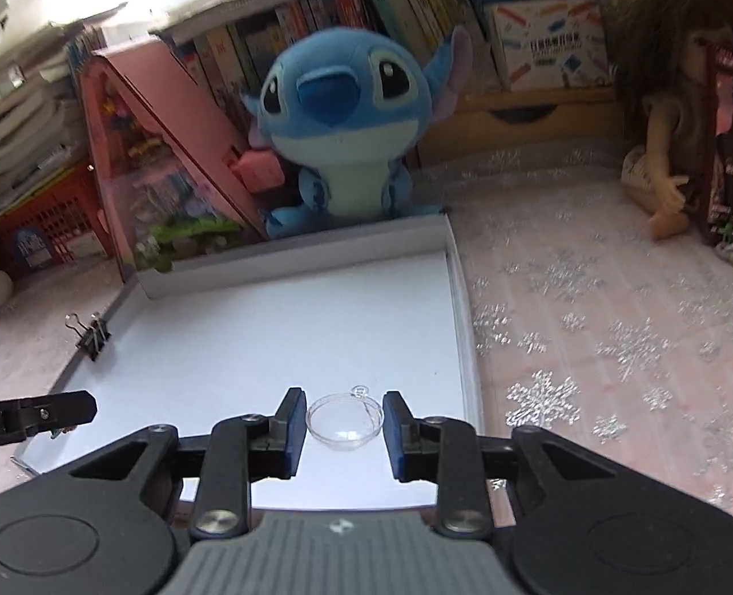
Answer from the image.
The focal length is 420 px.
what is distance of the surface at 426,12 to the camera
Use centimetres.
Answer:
39.0 centimetres
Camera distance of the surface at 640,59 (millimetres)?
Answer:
270 millimetres
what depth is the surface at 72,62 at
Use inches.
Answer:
14.1 inches
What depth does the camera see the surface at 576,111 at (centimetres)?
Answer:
37.6 centimetres
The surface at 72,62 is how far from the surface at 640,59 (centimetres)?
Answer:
59.8 centimetres
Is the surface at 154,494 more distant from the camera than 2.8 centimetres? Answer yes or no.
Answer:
Yes
